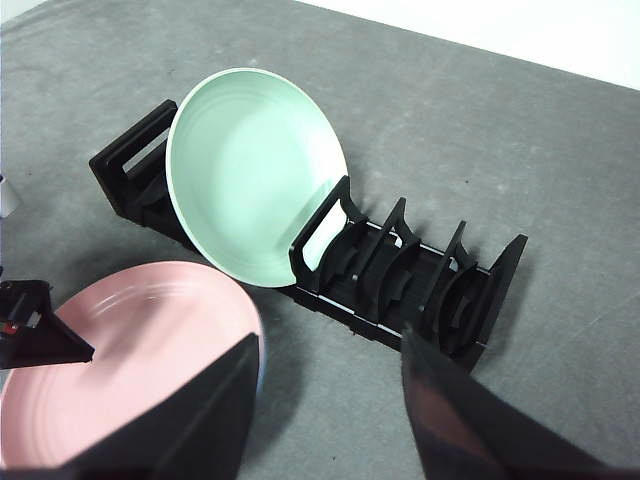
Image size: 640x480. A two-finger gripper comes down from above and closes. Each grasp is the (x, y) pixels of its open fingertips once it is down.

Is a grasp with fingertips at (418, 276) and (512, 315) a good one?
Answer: Yes

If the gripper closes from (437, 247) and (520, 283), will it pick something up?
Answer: Yes

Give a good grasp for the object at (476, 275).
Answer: [[422, 272], [510, 312]]

